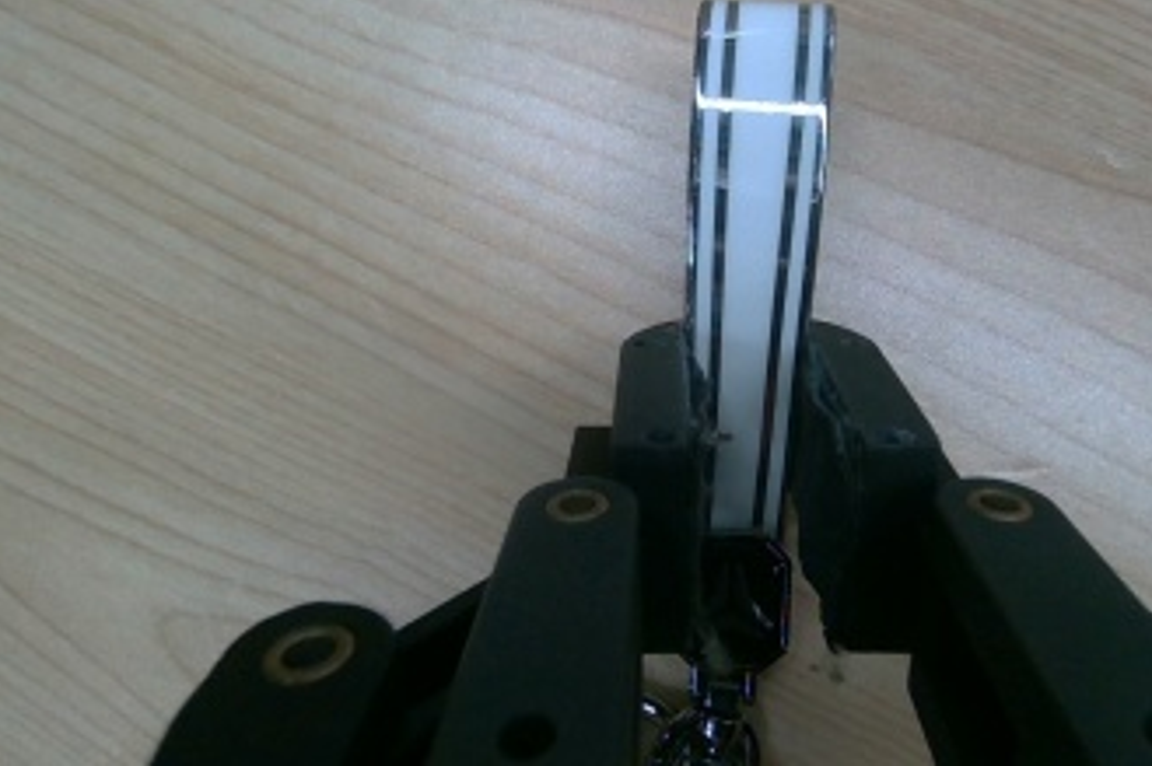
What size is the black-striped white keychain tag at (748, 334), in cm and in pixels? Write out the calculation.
Physical span ≈ 6.0 cm
Endpoints: (737, 528), (767, 4)
Apparent span = √((767 − 737)² + (528 − 4)²) = 525 px
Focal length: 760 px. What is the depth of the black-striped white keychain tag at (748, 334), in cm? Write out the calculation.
Distance = focal length × physical span / apparent span = 760 × 6.0 / 525 = 8.7 cm
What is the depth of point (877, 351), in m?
0.09
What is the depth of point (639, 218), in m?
0.12
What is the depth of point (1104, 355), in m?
0.11
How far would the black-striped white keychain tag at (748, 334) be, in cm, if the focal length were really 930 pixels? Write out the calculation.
Distance = focal length × physical span / apparent span = 930 × 6.0 / 525 = 10.6 cm
